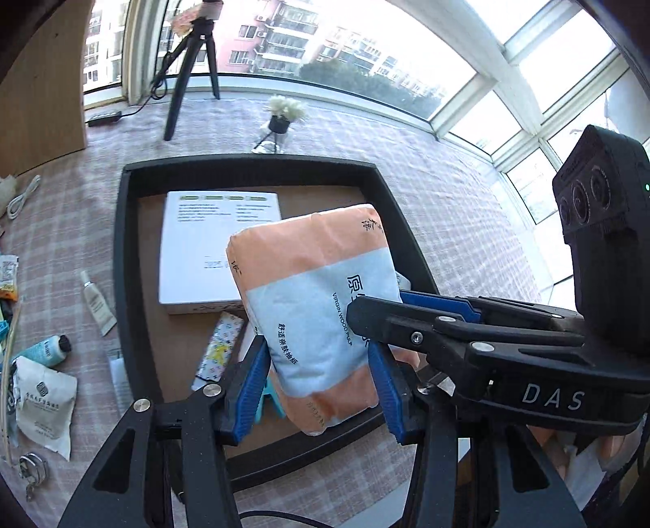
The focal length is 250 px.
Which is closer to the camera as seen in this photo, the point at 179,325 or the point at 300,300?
the point at 300,300

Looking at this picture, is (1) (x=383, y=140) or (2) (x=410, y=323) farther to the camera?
(1) (x=383, y=140)

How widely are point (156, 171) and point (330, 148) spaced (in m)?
0.278

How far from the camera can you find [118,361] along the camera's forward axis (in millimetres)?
148

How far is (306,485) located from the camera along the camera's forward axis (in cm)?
16.9

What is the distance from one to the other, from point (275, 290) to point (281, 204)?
201mm

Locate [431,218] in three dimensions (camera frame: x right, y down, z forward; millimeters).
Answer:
(206, -105, 432)

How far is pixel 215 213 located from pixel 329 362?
0.158 meters

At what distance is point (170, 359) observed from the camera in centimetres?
17.2

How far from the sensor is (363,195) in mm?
357

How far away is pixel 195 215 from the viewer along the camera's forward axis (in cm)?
18.5

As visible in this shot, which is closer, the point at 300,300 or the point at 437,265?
the point at 300,300

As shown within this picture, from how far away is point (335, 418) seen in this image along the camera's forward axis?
105 mm

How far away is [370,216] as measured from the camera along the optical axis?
4.53 inches

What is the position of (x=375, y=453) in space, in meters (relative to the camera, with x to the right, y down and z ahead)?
(0.059, 0.194, 0.215)

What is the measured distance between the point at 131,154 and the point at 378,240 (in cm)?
30.6

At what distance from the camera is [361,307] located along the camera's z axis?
3.93 inches
